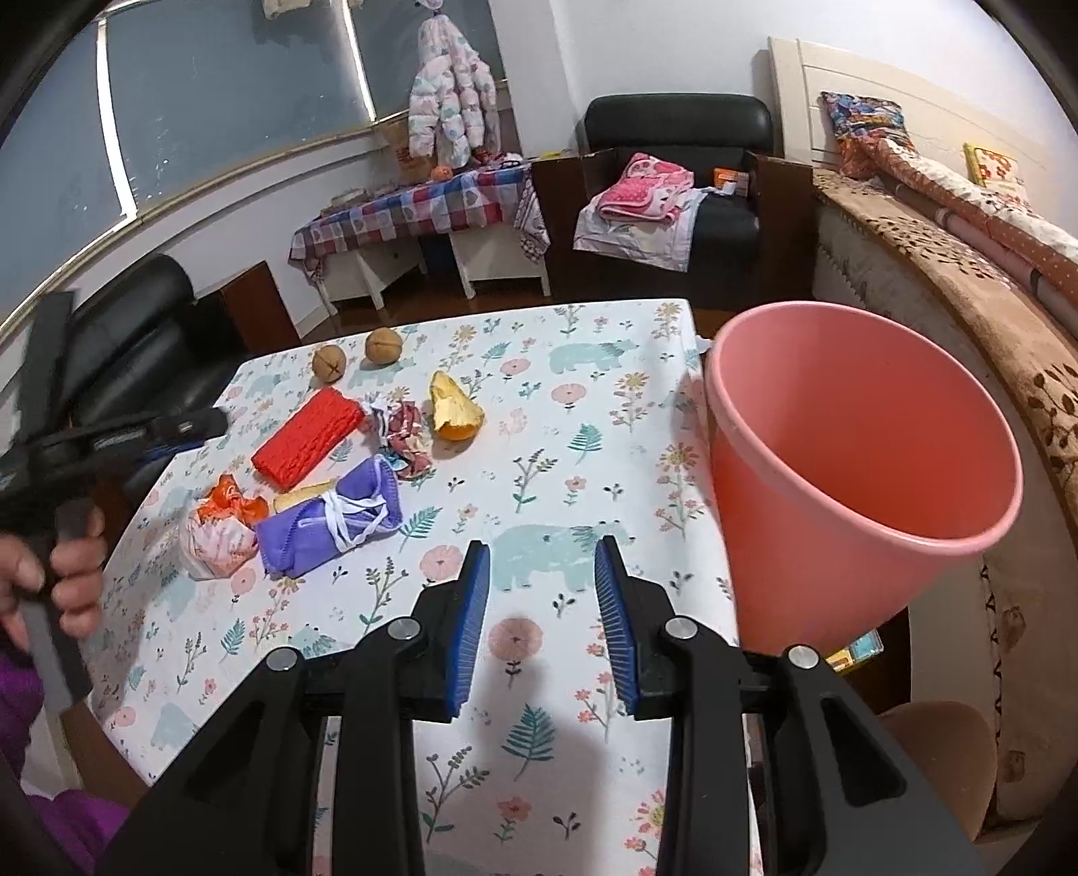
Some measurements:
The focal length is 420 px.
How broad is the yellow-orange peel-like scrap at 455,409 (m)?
0.031

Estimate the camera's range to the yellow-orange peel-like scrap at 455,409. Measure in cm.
27.7

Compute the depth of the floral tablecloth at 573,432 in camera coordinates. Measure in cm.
25.1

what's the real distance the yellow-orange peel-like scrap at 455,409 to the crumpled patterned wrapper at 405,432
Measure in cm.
3.9

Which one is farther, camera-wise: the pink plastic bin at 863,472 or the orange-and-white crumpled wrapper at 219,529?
pink plastic bin

